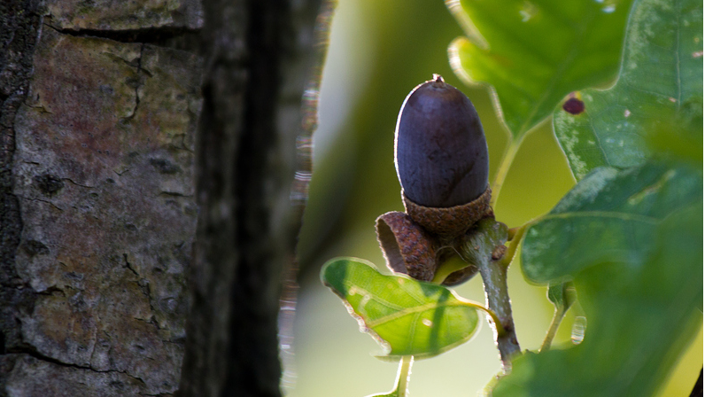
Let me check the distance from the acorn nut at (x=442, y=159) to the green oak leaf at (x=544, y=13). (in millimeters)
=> ~57 millimeters
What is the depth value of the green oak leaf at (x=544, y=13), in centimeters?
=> ~19.9 centimeters
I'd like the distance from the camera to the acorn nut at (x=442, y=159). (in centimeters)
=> ~16.0 centimeters
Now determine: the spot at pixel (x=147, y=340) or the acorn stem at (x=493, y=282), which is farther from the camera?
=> The spot at pixel (x=147, y=340)
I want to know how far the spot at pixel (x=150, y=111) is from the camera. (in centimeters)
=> ~19.1 centimeters
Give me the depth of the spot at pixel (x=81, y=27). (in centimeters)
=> ~18.3 centimeters
